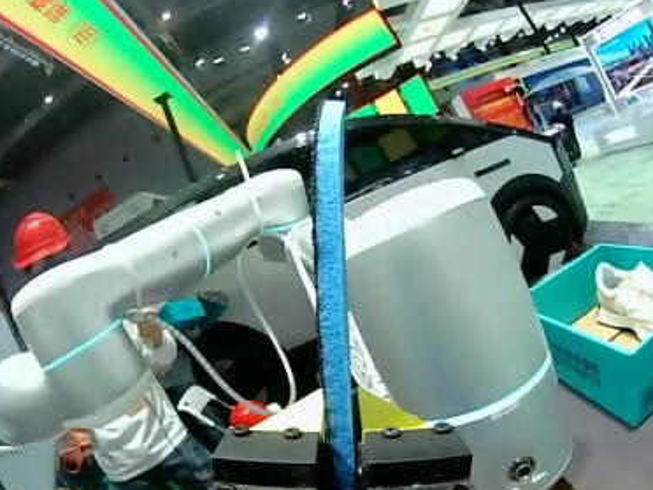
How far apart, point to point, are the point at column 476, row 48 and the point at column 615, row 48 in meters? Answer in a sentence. They're about 3.04 meters apart.
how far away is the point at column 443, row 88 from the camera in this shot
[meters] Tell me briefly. About 6.51 meters from the camera.
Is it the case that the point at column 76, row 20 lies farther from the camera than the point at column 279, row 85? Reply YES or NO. NO
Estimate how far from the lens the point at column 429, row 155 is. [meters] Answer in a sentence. It's about 2.72 meters away.
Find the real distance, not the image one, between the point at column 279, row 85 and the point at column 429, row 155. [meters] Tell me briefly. Roughly 4.52 meters in a straight line.
